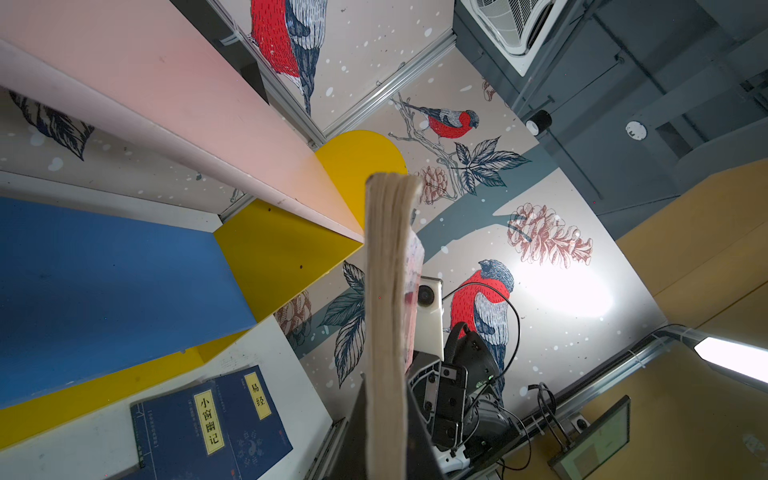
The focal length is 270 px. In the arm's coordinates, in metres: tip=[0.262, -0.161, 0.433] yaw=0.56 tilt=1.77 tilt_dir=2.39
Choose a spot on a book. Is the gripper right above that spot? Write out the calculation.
Book: pixel (386, 291)
Where the gripper would land: below the picture
Error right in the picture ≈ -0.030 m
Error up in the picture ≈ -0.016 m (as if seen from straight overhead; perspective puts the point's pixel above the landing spot)
Picture right, in the arm's axes = (cos(yaw), sin(yaw)) = (cos(0.56), sin(0.56)) = (0.847, 0.531)
Picture up, in the arm's axes = (-sin(yaw), cos(yaw)) = (-0.531, 0.847)
Move = error right * picture right + error up * picture up = -0.030 * (0.847, 0.531) + (-0.016) * (-0.531, 0.847) = (-0.017, -0.029) m
Target = tip + move = (0.262, -0.161) + (-0.017, -0.029) = (0.245, -0.190) m
Distance to move = sqrt((-0.017)^2 + (-0.029)^2) = 0.034 m
Lined up (within 0.02 m)? 0.034 >= 0.02, so no
